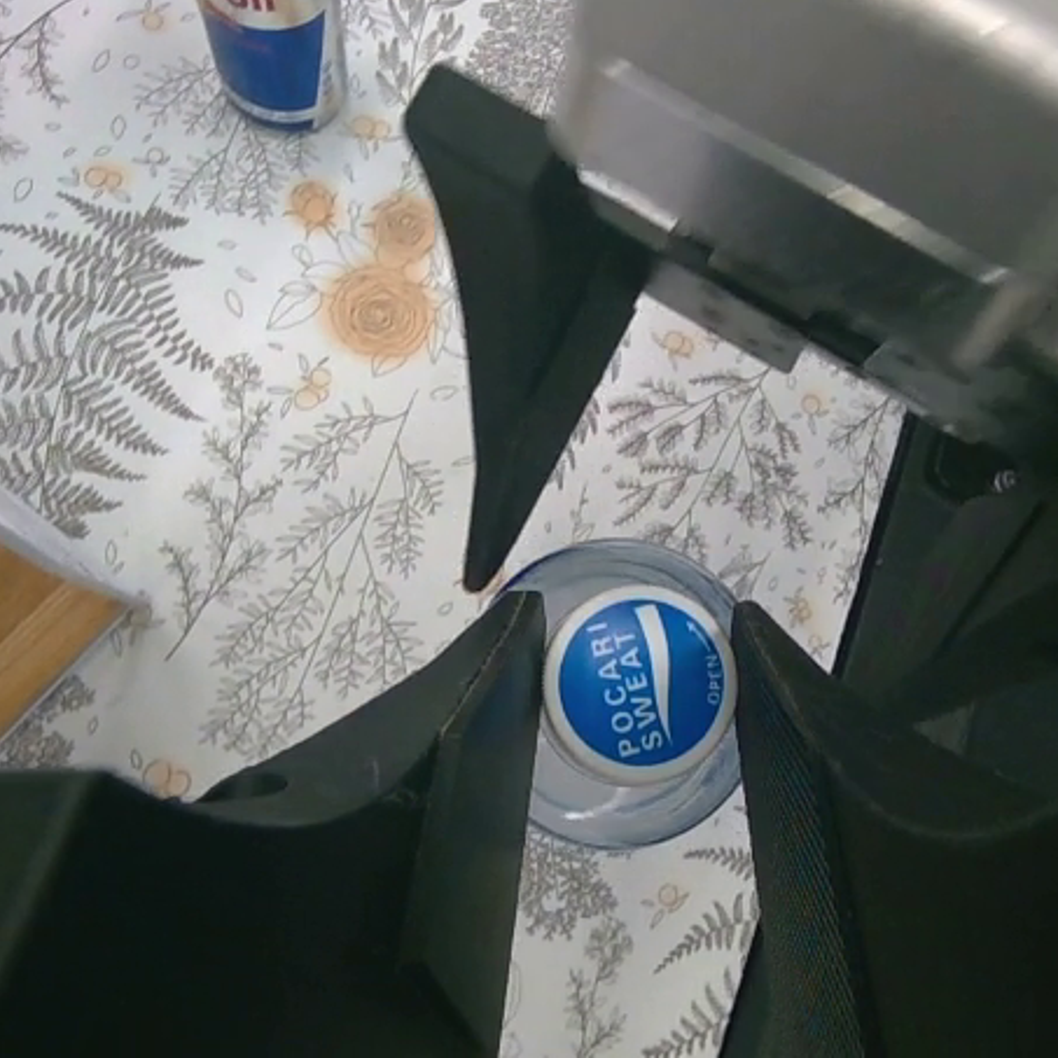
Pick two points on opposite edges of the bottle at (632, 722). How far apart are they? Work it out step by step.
Physical size ≈ 5.6 cm
Opposite edges: (612, 540), (646, 842)
Apparent size = √((646 − 612)² + (842 − 540)²) = 304 px
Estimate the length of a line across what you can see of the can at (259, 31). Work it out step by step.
Physical size ≈ 4.8 cm
Opposite edges: (209, 36), (342, 25)
Apparent size = √((342 − 209)² + (36 − 25)²) = 133 px
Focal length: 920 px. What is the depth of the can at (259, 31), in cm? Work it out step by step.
Distance from the camera = focal length × physical size / apparent size = 920 × 4.8 / 133 = 33.2 cm
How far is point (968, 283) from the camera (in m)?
0.066
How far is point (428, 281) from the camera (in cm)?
39.2
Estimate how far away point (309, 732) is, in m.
0.338
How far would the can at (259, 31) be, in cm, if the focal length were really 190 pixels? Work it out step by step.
Distance from the camera = focal length × physical size / apparent size = 190 × 4.8 / 133 = 6.9 cm
